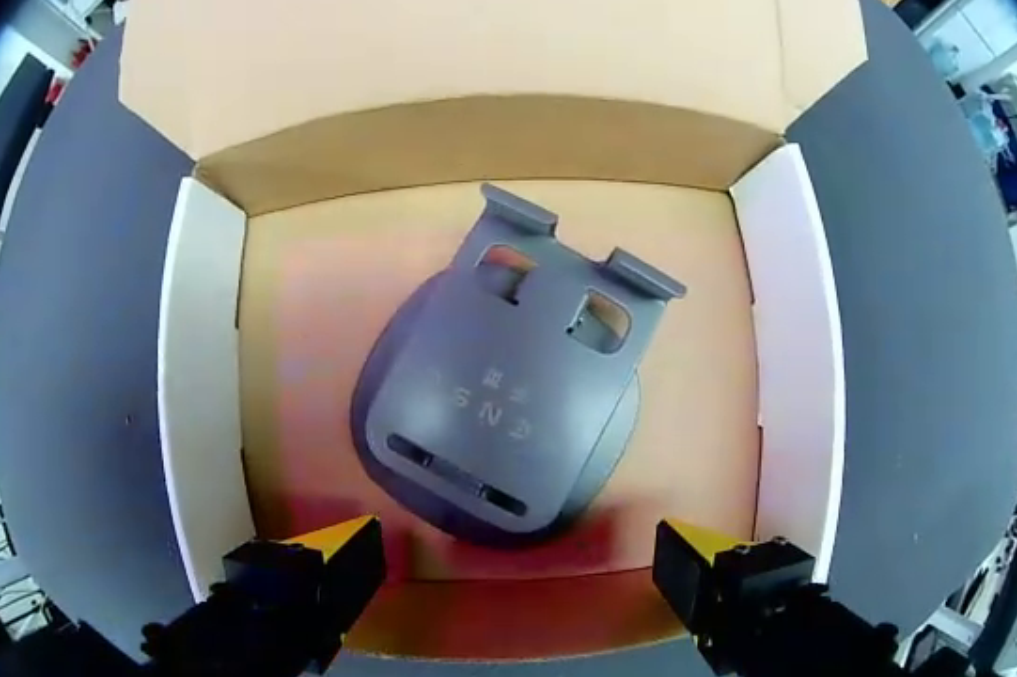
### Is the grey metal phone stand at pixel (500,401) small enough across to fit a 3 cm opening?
No

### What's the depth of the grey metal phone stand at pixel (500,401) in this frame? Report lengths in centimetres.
10.0 cm

